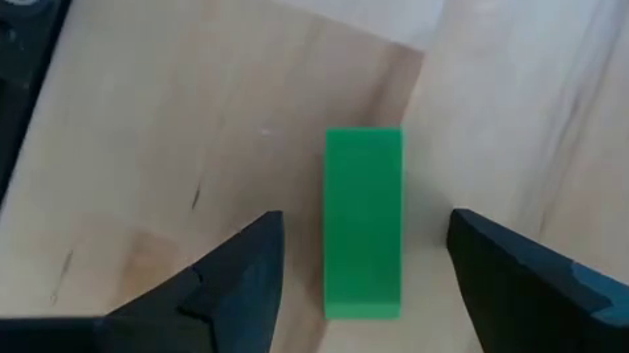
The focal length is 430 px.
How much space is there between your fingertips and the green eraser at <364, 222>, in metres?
~0.008 m

